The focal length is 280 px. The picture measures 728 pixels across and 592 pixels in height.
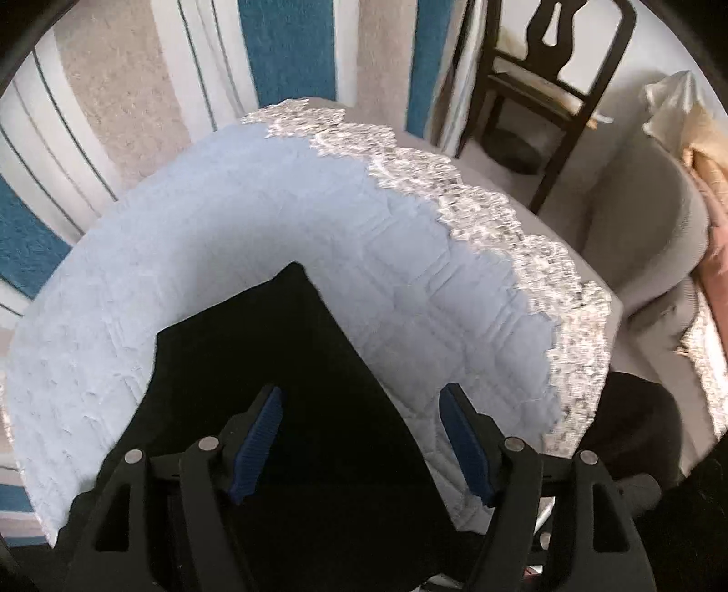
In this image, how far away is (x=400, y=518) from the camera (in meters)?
0.111

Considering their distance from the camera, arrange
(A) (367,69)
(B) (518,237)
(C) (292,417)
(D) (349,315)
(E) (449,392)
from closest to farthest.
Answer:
(E) (449,392) < (C) (292,417) < (D) (349,315) < (B) (518,237) < (A) (367,69)

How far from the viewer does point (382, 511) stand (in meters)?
0.113

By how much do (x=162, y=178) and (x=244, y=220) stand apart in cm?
16.4

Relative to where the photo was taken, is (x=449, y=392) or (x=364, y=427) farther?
(x=364, y=427)

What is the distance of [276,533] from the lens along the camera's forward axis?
0.337 ft

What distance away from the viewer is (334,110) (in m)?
0.286

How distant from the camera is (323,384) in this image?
0.145 m

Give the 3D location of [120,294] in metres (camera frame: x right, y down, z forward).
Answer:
(-0.200, -0.013, 0.169)

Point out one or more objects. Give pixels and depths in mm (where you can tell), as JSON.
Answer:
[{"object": "striped curtain", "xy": [286, 49]}, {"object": "black pants", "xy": [282, 364], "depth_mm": 148}, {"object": "grey upholstered seat", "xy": [645, 237]}, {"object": "dark wooden chair", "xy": [551, 86]}, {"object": "pale blue quilted cloth", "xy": [227, 237], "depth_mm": 190}]

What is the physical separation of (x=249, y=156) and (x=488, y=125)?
1.122m

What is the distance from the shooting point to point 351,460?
0.418 ft

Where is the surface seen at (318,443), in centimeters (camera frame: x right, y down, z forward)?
(-2.2, 6.8, 13.1)

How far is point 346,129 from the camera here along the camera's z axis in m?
0.258

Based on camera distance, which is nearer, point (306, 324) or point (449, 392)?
point (449, 392)

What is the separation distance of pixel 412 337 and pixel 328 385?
0.056m

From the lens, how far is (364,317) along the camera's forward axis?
166 mm

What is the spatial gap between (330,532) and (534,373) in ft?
0.503
